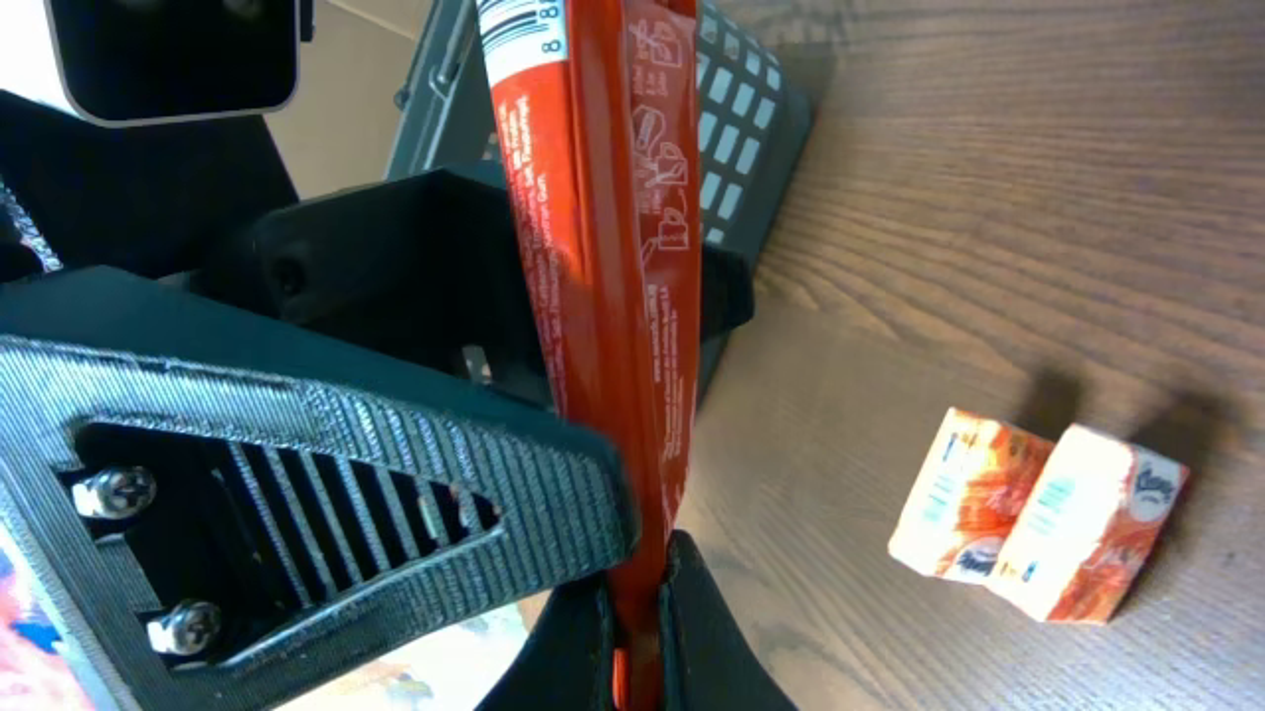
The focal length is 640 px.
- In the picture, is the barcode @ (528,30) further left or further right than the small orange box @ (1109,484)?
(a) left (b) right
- a
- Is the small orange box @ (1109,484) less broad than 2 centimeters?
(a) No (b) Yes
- a
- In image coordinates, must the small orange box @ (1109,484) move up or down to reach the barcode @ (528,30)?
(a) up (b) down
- a
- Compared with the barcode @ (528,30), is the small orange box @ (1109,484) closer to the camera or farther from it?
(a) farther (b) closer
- a
